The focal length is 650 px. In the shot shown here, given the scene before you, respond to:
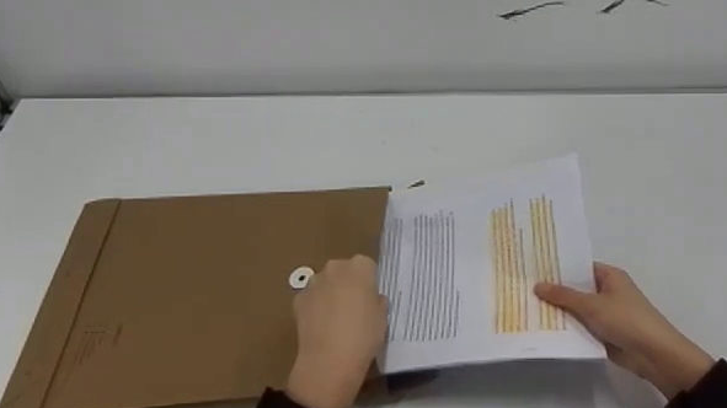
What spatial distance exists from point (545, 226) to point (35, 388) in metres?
0.471

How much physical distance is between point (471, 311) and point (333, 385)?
6.75 inches

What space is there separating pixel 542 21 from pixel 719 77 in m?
0.259

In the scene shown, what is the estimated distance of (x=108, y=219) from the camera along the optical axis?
2.409 feet

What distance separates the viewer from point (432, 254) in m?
0.630

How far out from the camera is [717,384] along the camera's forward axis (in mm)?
457

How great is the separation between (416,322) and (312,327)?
13.2 cm

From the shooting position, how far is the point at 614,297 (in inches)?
20.46

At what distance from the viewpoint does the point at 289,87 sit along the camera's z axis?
0.844 metres

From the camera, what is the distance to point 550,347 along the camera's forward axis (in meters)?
0.518

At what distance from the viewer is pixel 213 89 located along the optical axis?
862 mm

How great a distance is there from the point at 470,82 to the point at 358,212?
10.21 inches

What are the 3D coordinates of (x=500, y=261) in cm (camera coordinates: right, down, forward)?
(12.8, 5.4, 60.0)

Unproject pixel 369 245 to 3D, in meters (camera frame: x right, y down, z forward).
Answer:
(0.008, 0.042, 0.667)

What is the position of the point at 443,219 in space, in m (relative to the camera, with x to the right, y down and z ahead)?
(0.080, 0.015, 0.647)

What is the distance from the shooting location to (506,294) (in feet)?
1.902

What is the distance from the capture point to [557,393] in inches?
22.10
